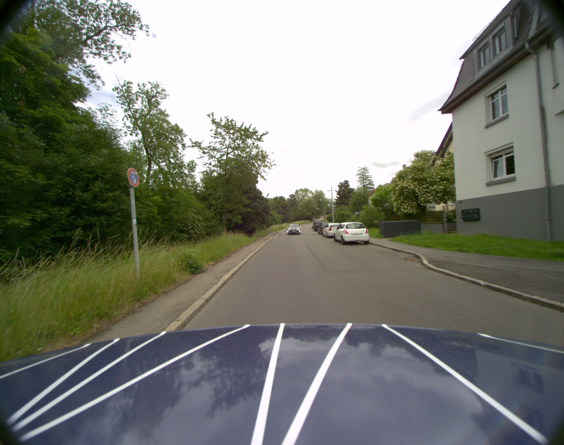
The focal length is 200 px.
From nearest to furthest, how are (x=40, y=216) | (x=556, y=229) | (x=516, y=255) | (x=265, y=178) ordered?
1. (x=516, y=255)
2. (x=40, y=216)
3. (x=556, y=229)
4. (x=265, y=178)

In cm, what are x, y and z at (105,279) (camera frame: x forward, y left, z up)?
(361, 324, -100)

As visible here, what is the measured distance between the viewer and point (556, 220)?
8.58 metres

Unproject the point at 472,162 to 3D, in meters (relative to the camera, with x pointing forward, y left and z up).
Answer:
(12.45, -11.94, 3.89)

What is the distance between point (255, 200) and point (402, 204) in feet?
76.4

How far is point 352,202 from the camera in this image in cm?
6268

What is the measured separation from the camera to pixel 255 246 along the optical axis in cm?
1376

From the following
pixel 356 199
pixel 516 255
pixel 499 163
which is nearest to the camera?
pixel 516 255

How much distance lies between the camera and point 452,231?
14.6 metres

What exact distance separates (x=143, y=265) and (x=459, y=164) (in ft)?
60.1

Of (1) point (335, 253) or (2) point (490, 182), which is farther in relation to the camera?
(2) point (490, 182)

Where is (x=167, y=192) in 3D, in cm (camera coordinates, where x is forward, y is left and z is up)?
(1626, 946, 268)

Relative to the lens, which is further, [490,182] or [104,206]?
[490,182]

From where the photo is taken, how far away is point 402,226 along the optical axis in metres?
15.3

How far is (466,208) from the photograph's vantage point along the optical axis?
42.8ft

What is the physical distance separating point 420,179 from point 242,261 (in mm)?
17302

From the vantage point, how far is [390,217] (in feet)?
76.8

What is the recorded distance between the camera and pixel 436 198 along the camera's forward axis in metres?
16.4

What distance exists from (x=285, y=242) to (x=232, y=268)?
29.5ft

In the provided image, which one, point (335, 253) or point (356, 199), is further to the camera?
point (356, 199)

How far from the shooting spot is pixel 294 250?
36.6 feet

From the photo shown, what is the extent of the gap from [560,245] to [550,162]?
12.3 ft

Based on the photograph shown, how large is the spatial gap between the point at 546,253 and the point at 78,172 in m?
17.9
